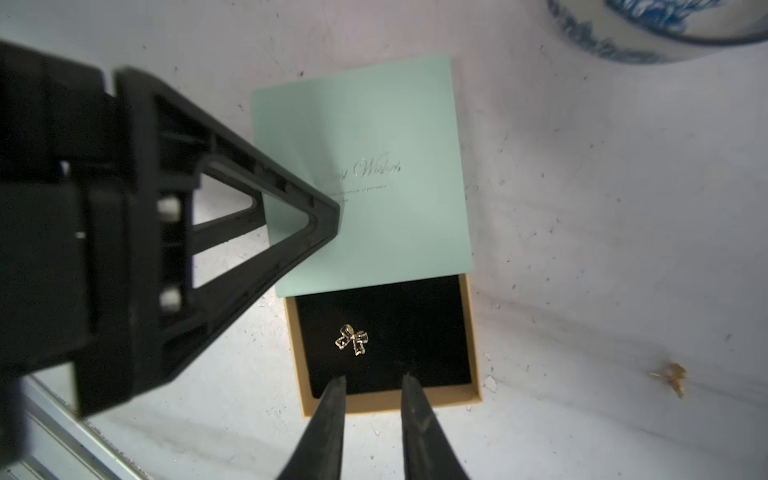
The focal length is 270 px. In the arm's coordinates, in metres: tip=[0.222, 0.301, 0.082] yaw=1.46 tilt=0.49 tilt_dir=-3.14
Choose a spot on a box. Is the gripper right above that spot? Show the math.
Box: pixel (414, 317)
Spot straight below the gripper: (383, 337)
Offset right in the picture ≈ 0.018 m
Offset up in the picture ≈ 0.011 m
Picture right, in the arm's axes = (cos(yaw), sin(yaw)) = (cos(1.46), sin(1.46)) = (0.111, 0.994)
Picture up, in the arm's axes = (-sin(yaw), cos(yaw)) = (-0.994, 0.111)
Move = offset right × picture right + offset up × picture up = 0.018 × (0.111, 0.994) + 0.011 × (-0.994, 0.111) = (-0.009, 0.019) m
Target = tip + move = (0.222, 0.301) + (-0.009, 0.019) = (0.213, 0.320) m
Length of the move = √((-0.009)² + 0.019²) = 0.021 m
Lined up (within 0.02 m)? 0.021 ≥ 0.02, so no
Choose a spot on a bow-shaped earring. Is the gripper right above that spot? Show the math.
Bow-shaped earring: pixel (358, 337)
Spot straight below the gripper: (383, 337)
Offset right in the picture ≈ -0.014 m
Offset up in the picture ≈ -0.001 m
Picture right, in the arm's axes = (cos(yaw), sin(yaw)) = (cos(1.46), sin(1.46)) = (0.111, 0.994)
Picture up, in the arm's axes = (-sin(yaw), cos(yaw)) = (-0.994, 0.111)
Move = offset right × picture right + offset up × picture up = -0.014 × (0.111, 0.994) + (-0.001) × (-0.994, 0.111) = (-0.001, -0.014) m
Target = tip + move = (0.222, 0.301) + (-0.001, -0.014) = (0.221, 0.287) m
Length of the move = √((-0.001)² + (-0.014)²) = 0.014 m
Lined up (within 0.02 m)? 0.014 < 0.02, so yes
